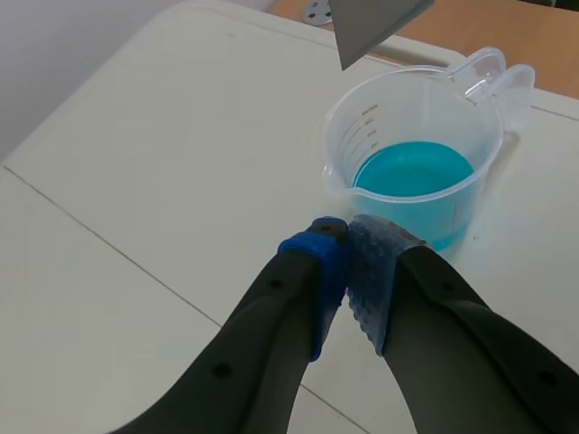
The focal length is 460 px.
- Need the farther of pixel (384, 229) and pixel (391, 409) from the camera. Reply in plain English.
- Of pixel (384, 229) and pixel (391, 409), the one with the larger depth is pixel (391, 409).
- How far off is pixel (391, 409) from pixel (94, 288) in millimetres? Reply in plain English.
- The actual distance between pixel (94, 288) and pixel (391, 409) is close to 233 mm.
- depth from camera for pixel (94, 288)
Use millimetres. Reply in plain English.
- The depth of pixel (94, 288) is 350 mm.
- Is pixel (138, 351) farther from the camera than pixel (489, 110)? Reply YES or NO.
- YES.
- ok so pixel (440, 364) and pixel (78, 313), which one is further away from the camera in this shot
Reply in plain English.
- When pixel (440, 364) and pixel (78, 313) are compared by camera distance, the farther is pixel (78, 313).
